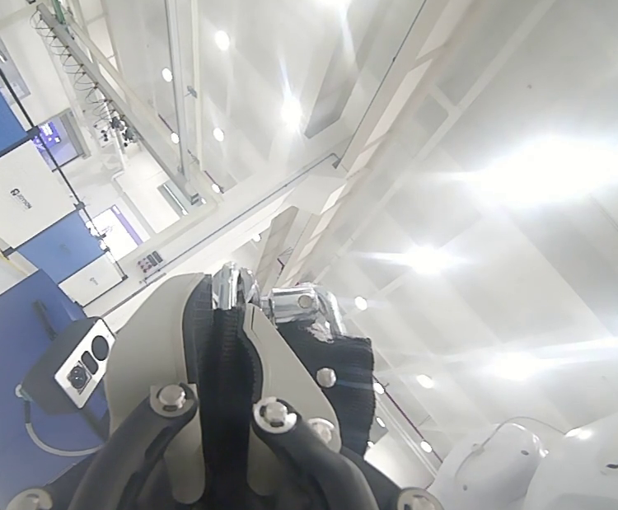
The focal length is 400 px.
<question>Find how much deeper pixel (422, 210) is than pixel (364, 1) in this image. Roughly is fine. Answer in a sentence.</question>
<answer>Subtracting the depth of pixel (364, 1) from that of pixel (422, 210) gives 107 centimeters.</answer>
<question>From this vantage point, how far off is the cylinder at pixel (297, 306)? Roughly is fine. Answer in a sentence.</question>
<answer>The camera is separated from the cylinder at pixel (297, 306) by 19 centimeters.</answer>
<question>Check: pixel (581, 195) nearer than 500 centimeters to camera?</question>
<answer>yes</answer>
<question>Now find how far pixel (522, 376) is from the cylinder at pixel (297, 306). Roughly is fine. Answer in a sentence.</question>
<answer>The distance from the cylinder at pixel (297, 306) to pixel (522, 376) is 544 centimeters.</answer>
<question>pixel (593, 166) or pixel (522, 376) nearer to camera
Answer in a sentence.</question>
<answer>Between pixel (522, 376) and pixel (593, 166), the nearer to the camera turns out to be pixel (593, 166).</answer>
